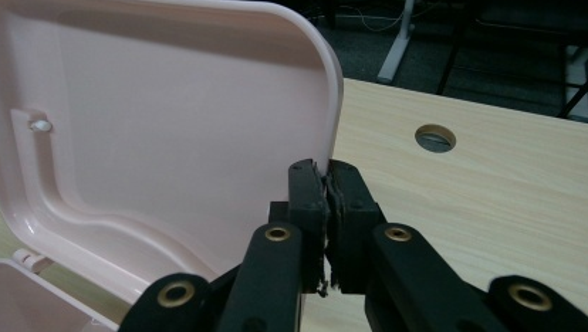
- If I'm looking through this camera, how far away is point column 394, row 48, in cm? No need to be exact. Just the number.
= 155
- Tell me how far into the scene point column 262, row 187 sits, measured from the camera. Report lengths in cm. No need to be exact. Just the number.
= 15
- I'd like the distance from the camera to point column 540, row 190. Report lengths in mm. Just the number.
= 335
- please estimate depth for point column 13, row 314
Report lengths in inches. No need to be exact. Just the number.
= 9
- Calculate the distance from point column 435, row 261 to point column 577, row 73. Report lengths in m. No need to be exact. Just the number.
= 1.81
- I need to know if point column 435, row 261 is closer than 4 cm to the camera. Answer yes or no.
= No.
